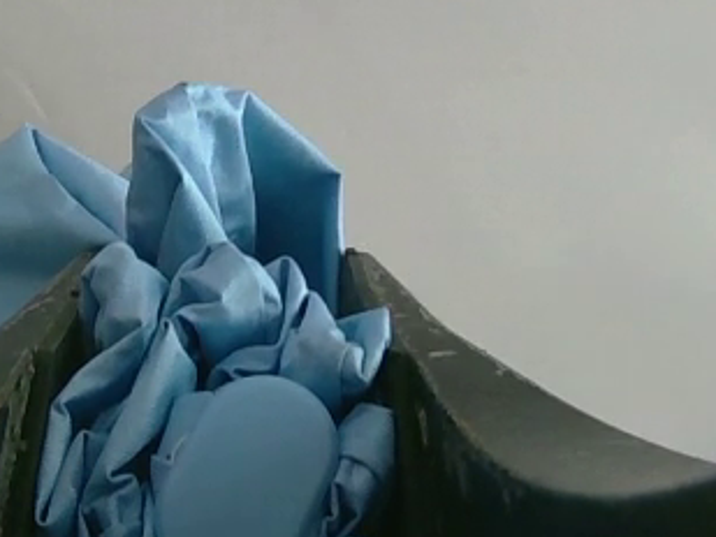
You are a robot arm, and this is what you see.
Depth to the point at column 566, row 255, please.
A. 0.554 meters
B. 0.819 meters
B
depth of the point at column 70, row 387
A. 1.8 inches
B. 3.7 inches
B
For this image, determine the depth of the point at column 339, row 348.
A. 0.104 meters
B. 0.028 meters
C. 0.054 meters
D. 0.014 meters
A
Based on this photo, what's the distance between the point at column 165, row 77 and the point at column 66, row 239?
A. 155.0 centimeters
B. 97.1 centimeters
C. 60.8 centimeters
C
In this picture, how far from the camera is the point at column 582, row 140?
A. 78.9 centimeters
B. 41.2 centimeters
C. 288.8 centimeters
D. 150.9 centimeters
A
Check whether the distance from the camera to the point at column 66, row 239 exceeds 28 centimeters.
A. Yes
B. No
B
